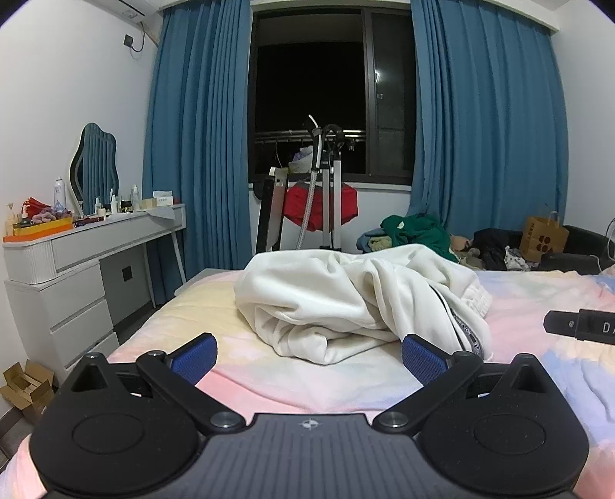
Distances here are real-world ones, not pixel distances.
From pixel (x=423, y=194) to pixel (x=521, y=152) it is 0.88 metres.
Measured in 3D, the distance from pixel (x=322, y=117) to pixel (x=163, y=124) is 1.18 metres.
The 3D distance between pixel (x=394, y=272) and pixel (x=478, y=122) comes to 1.77 metres.
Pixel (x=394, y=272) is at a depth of 0.41 metres.
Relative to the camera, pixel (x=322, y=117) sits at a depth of 1.92 metres.
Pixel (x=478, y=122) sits 1.50 metres from the camera.
